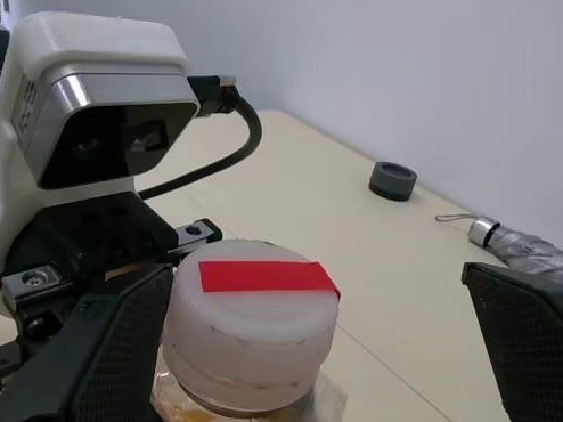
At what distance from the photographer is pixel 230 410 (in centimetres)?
10.2

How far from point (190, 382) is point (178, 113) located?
7.3 centimetres

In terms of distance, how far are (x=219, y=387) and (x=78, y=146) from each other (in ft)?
0.24

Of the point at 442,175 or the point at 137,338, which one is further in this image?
the point at 442,175

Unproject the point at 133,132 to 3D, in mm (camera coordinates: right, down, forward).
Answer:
(-42, -22, 126)

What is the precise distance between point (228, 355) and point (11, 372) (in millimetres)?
91

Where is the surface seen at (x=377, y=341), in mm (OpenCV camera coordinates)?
(79, 108, 365)

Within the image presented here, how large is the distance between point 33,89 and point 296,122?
30.40 inches

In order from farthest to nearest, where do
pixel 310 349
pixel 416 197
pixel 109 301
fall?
pixel 416 197 → pixel 310 349 → pixel 109 301

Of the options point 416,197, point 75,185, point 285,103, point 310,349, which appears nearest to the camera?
point 310,349

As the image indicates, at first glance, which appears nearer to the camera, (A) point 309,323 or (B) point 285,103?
(A) point 309,323

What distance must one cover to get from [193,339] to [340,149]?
714 millimetres

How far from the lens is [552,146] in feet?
1.93

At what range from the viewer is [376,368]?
336 millimetres

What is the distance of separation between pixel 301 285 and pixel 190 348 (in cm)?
3.0

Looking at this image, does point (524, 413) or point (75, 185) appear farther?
point (75, 185)

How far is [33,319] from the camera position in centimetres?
12.5

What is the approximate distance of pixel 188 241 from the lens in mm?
168

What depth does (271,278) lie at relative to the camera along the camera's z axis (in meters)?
0.11

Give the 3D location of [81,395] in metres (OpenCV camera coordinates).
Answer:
(-0.027, 0.025, 0.058)

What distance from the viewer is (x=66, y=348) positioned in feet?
0.21

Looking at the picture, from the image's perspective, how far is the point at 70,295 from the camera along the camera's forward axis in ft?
0.44

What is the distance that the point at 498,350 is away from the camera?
0.09m
